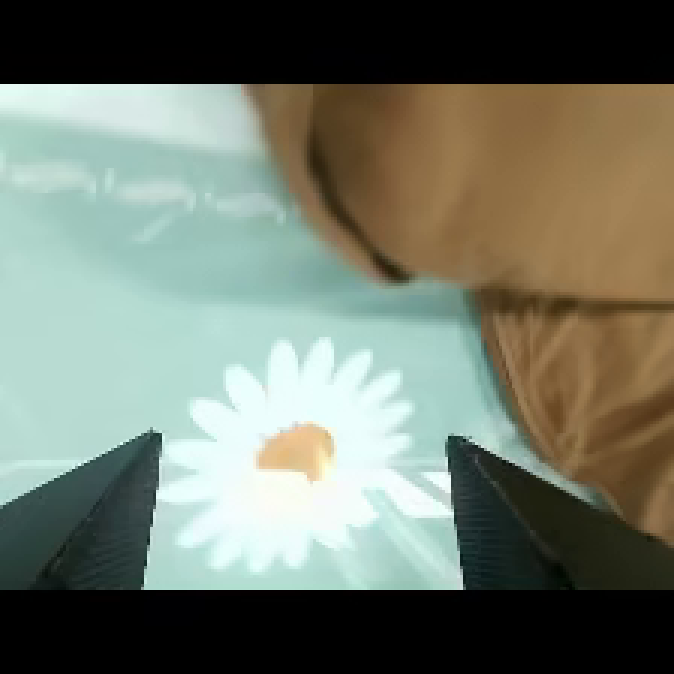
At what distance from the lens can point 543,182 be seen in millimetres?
332

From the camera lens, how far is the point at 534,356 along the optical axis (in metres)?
0.370

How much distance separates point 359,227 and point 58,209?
11.9 centimetres

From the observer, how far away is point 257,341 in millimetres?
300

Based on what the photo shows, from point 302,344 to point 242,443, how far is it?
5.0 cm

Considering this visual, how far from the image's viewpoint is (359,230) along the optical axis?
0.303m

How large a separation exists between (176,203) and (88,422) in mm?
92

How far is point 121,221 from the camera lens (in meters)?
0.261

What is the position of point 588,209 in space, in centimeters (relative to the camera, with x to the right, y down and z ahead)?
(13.2, -6.7, 34.8)

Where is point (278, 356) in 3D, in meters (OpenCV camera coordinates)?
(-0.015, 0.003, 0.307)

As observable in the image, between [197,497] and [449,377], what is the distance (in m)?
0.133

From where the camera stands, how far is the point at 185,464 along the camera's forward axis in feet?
0.997

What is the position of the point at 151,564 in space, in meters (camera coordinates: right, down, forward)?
(-0.071, 0.095, 0.319)

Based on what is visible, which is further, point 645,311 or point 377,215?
point 645,311

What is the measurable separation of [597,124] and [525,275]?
2.95 inches

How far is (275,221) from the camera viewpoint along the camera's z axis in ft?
0.933

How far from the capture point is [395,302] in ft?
1.057

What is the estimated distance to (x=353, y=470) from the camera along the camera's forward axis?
34.8 cm

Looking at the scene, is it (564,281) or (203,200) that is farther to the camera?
(564,281)

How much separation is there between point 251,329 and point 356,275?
0.168 feet
